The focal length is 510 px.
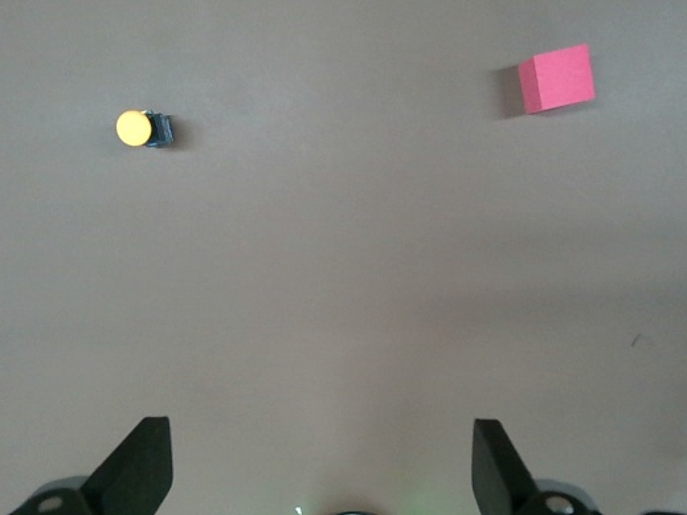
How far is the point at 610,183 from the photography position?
2.060 feet

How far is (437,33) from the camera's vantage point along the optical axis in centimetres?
60.4

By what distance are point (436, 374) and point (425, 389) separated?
27 mm

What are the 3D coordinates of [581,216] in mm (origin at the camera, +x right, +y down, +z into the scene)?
(300, -52, 638)

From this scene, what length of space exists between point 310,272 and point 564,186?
338mm

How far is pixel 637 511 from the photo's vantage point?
0.71m

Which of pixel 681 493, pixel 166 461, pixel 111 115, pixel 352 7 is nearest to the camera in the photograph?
pixel 166 461

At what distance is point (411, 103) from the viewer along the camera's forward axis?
622mm

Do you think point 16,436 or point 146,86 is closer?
point 146,86

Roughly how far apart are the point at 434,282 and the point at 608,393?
0.28 meters

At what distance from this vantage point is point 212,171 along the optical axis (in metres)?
0.65

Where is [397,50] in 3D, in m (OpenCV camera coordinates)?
(0.065, -0.248, 0.611)

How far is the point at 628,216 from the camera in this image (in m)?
0.64

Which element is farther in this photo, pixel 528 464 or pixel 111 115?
pixel 528 464

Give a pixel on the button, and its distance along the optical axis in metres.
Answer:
[142,127], 0.565 metres

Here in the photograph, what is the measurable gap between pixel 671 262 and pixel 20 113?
84.9cm

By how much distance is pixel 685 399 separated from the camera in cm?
67.8

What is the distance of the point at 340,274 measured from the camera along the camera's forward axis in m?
0.67
